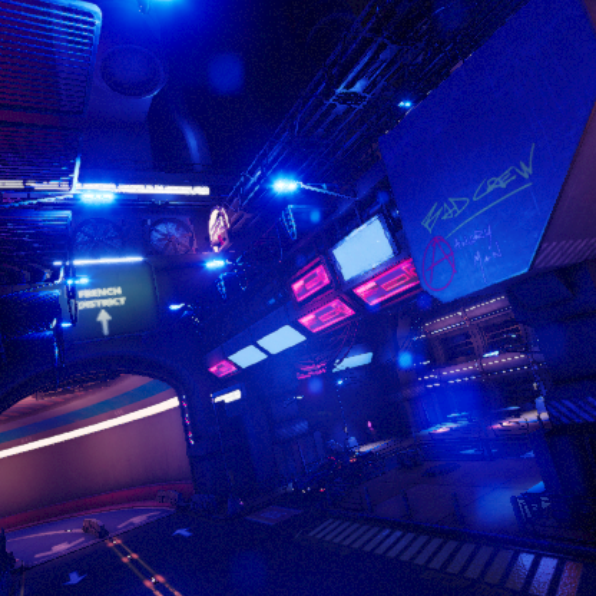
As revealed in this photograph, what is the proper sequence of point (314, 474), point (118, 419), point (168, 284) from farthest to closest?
point (118, 419), point (168, 284), point (314, 474)

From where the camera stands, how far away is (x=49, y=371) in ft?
112

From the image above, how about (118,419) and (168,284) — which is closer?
(168,284)

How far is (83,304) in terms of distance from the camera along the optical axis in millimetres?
33310

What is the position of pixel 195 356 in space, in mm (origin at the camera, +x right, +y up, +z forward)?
(-7497, -4314, 36253)

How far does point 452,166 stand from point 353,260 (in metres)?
5.72

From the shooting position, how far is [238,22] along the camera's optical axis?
67.1 metres

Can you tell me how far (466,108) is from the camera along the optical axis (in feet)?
40.1

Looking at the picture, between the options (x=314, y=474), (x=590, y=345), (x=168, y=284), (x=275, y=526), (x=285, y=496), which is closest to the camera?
(x=590, y=345)

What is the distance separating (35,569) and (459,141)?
34.6 m

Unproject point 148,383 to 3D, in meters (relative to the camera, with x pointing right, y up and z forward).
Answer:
(-13.01, -7.50, 43.35)

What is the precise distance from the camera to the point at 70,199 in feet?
121

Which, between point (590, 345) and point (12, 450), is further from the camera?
point (12, 450)

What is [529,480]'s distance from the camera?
18362mm

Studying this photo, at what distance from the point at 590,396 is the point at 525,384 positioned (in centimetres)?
2419

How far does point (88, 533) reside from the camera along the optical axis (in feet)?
126

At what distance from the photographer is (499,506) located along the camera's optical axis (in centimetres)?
1659

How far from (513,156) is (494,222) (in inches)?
69.8

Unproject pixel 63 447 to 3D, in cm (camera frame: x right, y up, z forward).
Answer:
(-2556, -1650, 5557)

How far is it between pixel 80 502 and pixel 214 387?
2781cm

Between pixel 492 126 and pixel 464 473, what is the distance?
17439mm

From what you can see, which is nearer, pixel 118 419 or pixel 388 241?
pixel 388 241

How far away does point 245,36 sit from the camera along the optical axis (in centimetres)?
6555
